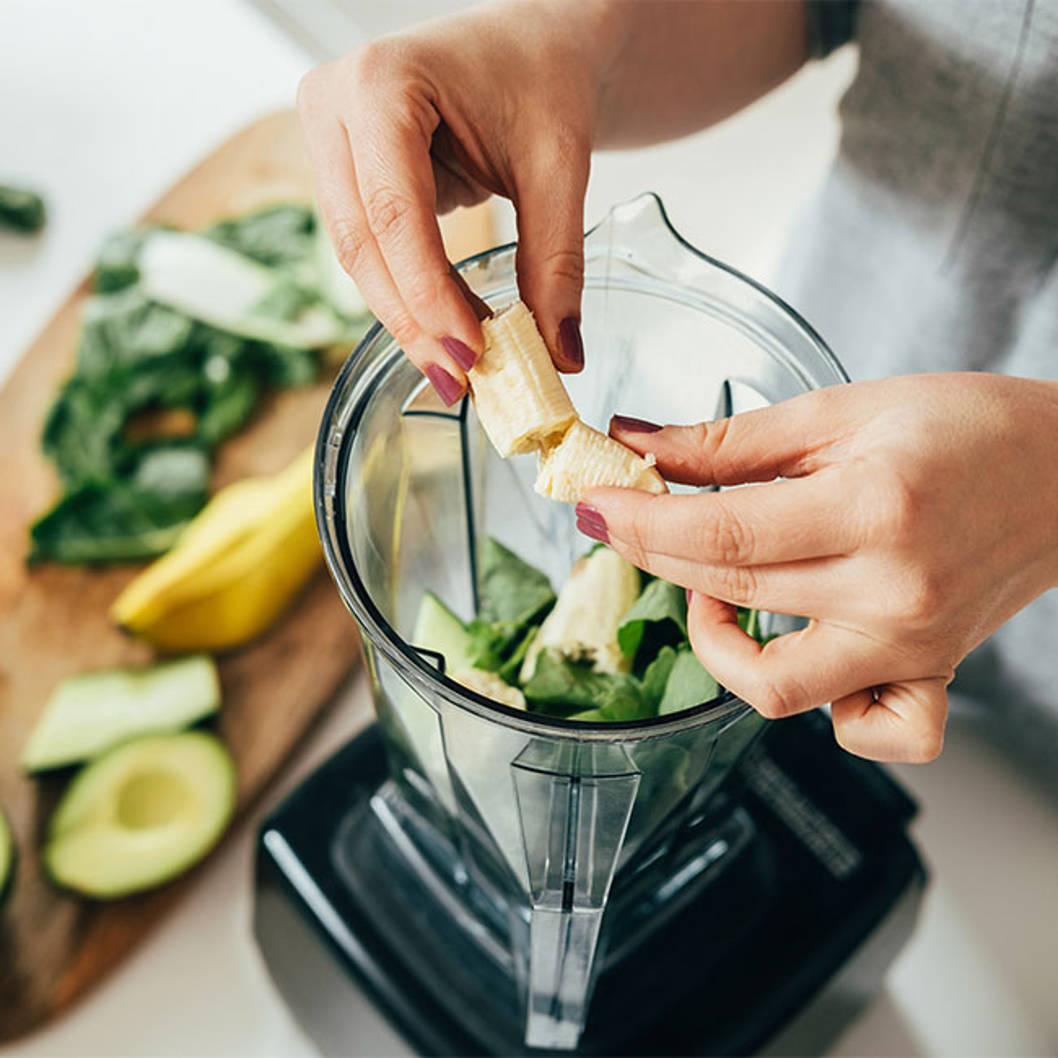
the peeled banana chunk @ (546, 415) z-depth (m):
0.459
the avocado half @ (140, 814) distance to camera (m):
0.664
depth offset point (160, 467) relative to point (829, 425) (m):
0.288
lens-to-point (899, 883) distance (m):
0.572
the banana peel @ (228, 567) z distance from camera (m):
0.689
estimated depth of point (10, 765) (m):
0.673
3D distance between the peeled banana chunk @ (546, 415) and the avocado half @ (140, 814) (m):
0.298
